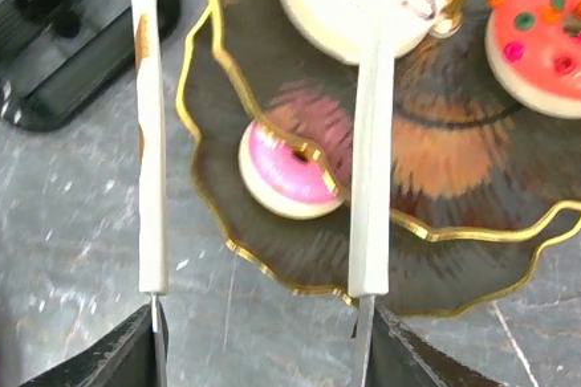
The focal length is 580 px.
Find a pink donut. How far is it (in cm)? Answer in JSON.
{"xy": [287, 170], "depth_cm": 31.3}
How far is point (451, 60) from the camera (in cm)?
24.5
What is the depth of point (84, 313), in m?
0.343
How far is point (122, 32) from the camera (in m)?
0.350
